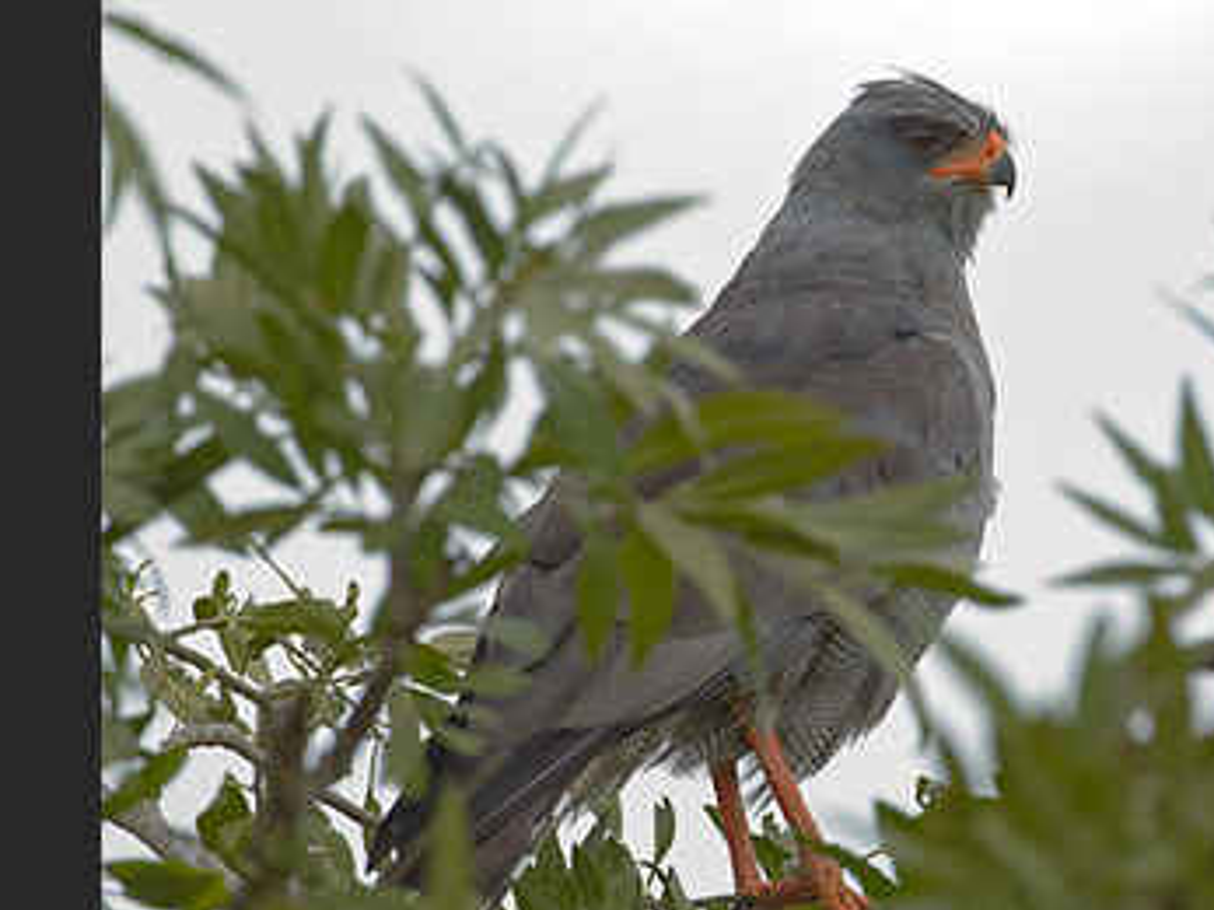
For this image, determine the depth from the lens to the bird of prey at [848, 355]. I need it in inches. About 52.0 in from the camera.
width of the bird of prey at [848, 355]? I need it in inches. Around 6.5 in, I'd say.
